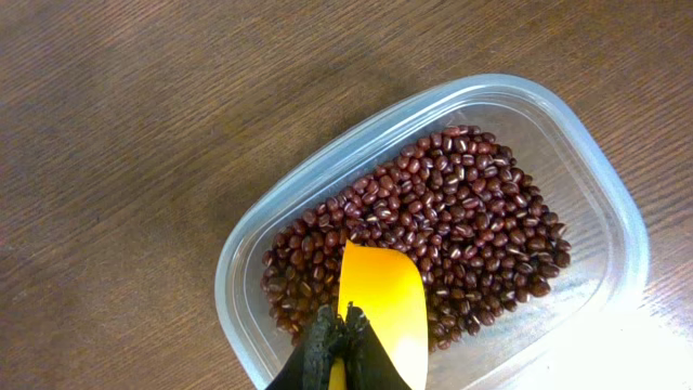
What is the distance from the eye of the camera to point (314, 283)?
16.2 cm

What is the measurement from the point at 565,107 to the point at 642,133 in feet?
0.388

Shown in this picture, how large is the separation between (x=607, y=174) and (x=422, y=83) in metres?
0.111

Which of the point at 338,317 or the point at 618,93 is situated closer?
the point at 338,317

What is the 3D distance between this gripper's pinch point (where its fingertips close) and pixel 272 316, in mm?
69

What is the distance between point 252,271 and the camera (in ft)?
0.485

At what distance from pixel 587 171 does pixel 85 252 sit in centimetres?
26.7

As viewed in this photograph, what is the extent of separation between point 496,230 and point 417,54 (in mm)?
113

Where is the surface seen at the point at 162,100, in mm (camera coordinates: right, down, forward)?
(-110, -57, 213)

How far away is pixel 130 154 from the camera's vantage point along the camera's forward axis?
8.36 inches

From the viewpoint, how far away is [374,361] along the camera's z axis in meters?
0.063

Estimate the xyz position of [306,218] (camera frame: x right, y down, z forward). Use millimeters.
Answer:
(-17, 11, 163)

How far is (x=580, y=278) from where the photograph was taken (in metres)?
0.204

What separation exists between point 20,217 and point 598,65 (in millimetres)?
362

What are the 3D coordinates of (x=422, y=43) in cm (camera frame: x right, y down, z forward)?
(4.8, -9.0, 21.1)

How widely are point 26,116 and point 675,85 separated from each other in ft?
1.287

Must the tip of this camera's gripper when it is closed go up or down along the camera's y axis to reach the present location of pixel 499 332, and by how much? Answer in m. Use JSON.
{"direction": "down", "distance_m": 0.046}

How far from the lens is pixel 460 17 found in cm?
21.1

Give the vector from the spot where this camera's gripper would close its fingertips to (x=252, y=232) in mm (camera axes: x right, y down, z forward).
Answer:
(-35, -20, 41)

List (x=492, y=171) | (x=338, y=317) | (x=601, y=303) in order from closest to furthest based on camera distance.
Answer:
(x=338, y=317), (x=492, y=171), (x=601, y=303)

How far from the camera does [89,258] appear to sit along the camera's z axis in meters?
0.211

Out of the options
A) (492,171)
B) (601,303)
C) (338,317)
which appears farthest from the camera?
(601,303)

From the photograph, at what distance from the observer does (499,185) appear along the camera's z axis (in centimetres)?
16.6

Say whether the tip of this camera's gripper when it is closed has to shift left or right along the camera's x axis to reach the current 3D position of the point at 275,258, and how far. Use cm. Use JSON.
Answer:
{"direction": "left", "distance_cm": 3.1}

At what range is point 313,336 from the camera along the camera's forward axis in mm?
73

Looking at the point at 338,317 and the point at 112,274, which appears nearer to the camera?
the point at 338,317
